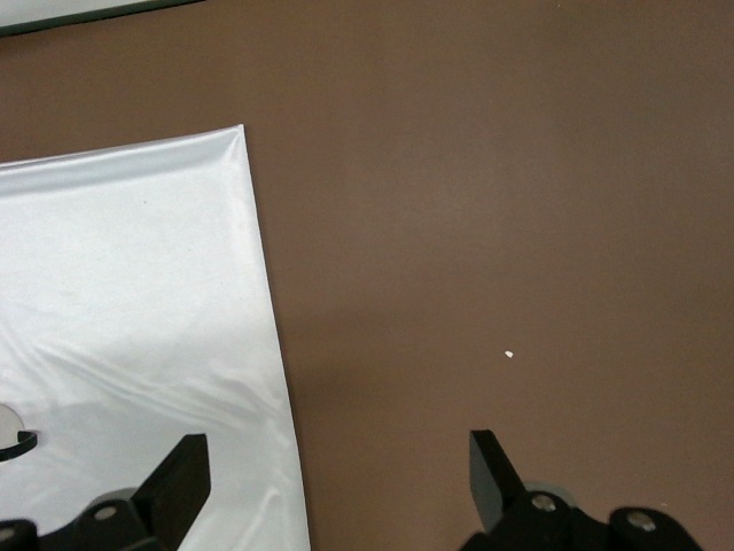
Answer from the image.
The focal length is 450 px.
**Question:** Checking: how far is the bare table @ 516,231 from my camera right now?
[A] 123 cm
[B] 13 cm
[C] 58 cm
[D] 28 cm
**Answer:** [C] 58 cm

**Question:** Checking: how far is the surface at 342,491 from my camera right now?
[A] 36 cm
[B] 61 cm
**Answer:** [B] 61 cm

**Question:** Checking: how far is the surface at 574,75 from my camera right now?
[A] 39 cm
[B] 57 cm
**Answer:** [B] 57 cm

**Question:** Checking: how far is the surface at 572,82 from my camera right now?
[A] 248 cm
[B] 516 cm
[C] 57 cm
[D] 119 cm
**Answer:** [C] 57 cm

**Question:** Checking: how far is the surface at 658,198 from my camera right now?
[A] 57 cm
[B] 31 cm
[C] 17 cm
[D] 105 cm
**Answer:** [A] 57 cm

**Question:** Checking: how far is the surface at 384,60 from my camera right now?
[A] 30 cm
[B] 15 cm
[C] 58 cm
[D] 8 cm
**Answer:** [C] 58 cm

